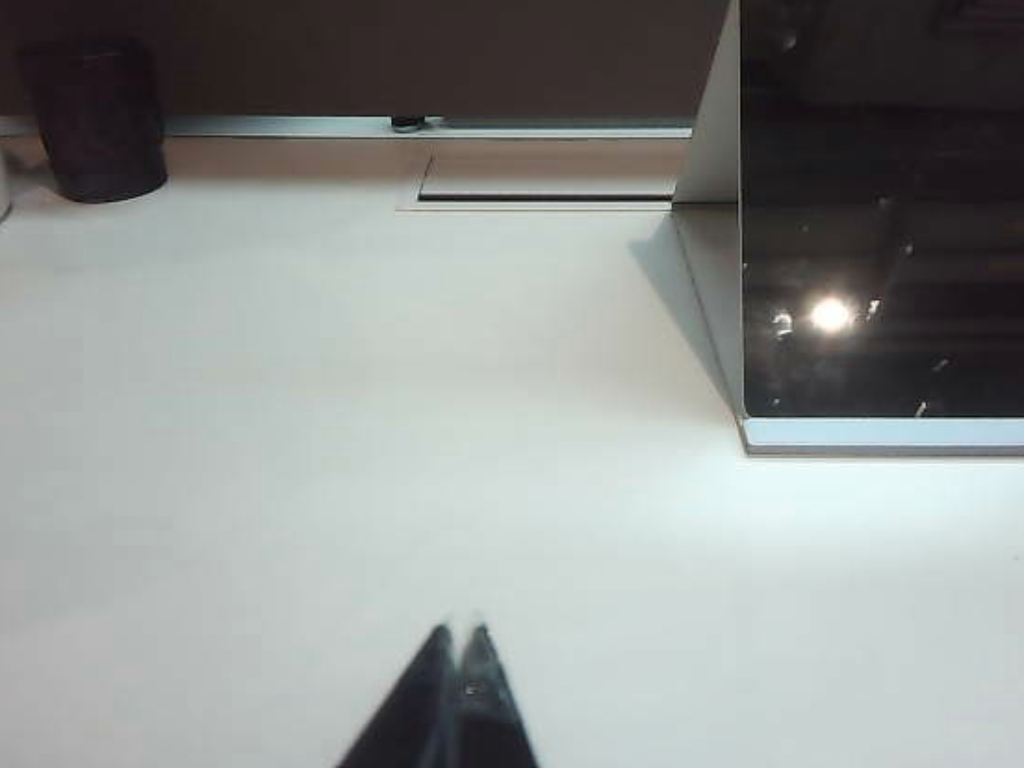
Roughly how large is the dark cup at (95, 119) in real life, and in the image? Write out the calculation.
Actual size ≈ 10.4 cm
Endpoints: (81, 41), (110, 201)
Size in the image = √((110 - 81)² + (201 - 41)²) = 163 px
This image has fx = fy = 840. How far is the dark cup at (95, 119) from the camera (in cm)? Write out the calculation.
Depth = focal length · actual size / size in the image = 840 · 10.4 / 163 = 53.6 cm
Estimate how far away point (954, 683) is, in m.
0.26
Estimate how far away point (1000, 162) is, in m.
0.39
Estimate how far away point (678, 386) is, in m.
0.39
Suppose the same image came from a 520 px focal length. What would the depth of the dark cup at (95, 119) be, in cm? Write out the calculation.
Depth = focal length · actual size / size in the image = 520 · 10.4 / 163 = 33.2 cm
